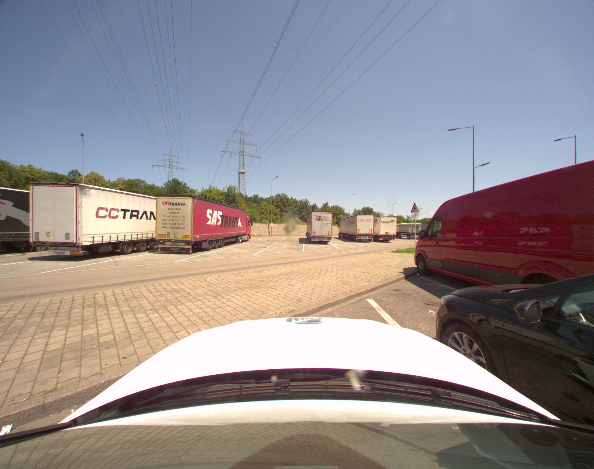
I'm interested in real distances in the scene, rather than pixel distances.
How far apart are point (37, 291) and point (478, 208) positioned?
1128cm

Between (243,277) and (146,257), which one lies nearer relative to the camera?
(243,277)

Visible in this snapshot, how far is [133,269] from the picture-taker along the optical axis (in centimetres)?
972

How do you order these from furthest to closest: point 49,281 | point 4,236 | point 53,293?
point 4,236 → point 49,281 → point 53,293

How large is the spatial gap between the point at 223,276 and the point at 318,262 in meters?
4.57

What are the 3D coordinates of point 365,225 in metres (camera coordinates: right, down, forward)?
(9.28, -1.13, 31.87)

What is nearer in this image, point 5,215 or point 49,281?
point 49,281

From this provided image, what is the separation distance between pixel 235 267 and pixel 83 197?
9.28 metres

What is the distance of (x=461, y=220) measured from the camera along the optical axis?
5.86m

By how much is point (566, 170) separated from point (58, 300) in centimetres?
940

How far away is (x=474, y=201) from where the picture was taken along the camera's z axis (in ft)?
17.8

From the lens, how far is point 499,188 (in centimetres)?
468

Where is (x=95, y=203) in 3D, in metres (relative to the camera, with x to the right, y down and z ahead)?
(-11.35, -1.65, 12.27)

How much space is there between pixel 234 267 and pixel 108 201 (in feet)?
31.7

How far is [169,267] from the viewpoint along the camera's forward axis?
10031 millimetres

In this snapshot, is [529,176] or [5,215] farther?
[5,215]

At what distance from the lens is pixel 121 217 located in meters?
14.0

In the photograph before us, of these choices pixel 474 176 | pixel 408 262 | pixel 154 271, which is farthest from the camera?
pixel 474 176

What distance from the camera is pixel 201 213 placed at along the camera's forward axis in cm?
1624

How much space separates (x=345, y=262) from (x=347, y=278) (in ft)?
12.3

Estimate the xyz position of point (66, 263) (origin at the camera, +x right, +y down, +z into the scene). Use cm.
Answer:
(-1171, 151, 1107)

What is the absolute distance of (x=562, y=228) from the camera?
3389 millimetres

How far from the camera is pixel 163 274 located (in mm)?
8235
